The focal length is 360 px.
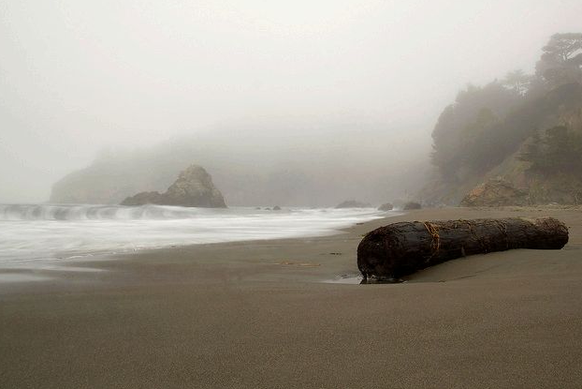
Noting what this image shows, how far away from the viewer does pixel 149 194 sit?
4032 centimetres

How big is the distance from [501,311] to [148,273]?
3013 mm

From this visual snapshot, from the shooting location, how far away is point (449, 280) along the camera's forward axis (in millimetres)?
2874

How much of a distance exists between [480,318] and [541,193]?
94.7ft

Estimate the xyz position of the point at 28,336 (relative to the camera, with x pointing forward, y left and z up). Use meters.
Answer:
(1.65, 1.22, -0.66)

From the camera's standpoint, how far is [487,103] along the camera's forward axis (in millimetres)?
48118

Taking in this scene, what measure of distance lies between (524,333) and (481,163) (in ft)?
135

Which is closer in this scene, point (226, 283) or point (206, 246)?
point (226, 283)

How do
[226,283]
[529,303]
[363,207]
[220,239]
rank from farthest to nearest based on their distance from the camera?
[363,207]
[220,239]
[226,283]
[529,303]

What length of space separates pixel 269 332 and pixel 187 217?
21005 millimetres

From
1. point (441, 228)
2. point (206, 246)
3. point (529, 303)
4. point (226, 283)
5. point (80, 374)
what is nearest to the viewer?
point (80, 374)

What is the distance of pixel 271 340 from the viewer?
4.98 feet

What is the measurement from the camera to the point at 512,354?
1247mm

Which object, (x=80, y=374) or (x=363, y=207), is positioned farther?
(x=363, y=207)

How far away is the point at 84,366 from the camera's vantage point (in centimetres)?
132

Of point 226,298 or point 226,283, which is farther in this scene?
point 226,283

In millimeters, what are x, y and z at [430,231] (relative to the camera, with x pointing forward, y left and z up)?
(3531, -1376, -369)

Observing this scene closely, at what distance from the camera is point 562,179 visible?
83.6 feet

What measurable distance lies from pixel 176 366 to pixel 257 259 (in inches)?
129

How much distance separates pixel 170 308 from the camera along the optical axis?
210 cm

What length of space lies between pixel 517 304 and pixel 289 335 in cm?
117

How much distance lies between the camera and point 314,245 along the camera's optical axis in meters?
6.24

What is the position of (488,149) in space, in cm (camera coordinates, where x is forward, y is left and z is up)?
(3696, -2036, 461)
